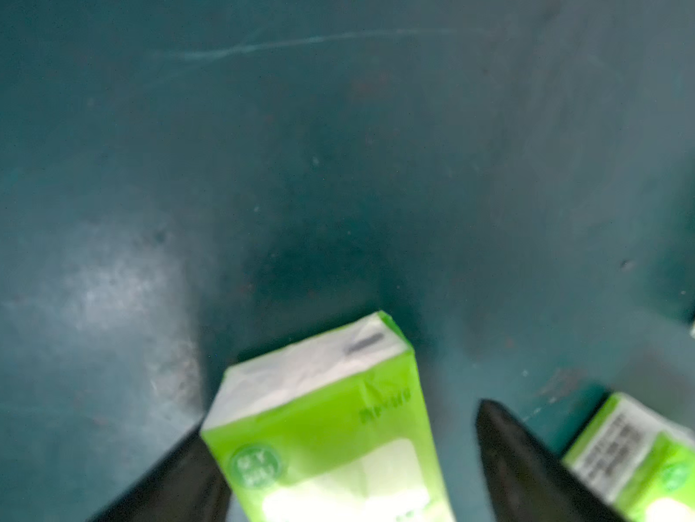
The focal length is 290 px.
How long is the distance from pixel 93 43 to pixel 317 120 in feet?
0.168

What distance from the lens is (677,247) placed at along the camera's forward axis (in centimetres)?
10.4

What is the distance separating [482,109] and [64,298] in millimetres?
125

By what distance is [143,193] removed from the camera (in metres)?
0.077

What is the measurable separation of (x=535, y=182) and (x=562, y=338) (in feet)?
0.195

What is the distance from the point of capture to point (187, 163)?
76mm

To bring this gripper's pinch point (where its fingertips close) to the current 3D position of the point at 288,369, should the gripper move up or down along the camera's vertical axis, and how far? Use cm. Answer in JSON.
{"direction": "up", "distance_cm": 2.1}

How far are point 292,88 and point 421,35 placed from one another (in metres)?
0.036

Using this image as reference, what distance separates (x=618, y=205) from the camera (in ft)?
0.314

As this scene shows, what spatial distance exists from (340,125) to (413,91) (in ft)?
0.072

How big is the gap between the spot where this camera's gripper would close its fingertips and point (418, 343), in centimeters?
3.0

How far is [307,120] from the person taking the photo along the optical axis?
0.076 m

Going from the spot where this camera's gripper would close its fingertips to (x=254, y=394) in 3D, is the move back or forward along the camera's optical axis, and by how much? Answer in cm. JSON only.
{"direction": "back", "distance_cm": 2.2}

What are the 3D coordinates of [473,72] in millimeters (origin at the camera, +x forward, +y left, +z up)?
(78, -35, 49)

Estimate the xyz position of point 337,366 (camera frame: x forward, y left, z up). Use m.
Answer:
(0.073, 0.002, -0.024)

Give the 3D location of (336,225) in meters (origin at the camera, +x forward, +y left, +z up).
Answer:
(0.085, 0.003, 0.010)

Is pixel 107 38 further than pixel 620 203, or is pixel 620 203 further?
pixel 620 203

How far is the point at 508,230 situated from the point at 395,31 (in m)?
0.064

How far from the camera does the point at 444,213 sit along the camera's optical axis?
0.289ft

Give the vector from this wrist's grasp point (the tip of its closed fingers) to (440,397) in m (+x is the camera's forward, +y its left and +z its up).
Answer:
(0.012, -0.030, 0.001)

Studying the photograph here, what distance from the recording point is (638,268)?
104 mm

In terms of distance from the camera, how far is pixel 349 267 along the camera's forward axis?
0.089 m

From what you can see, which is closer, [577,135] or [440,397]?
[577,135]

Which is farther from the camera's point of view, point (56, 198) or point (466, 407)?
point (466, 407)

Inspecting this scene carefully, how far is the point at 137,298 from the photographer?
0.276ft
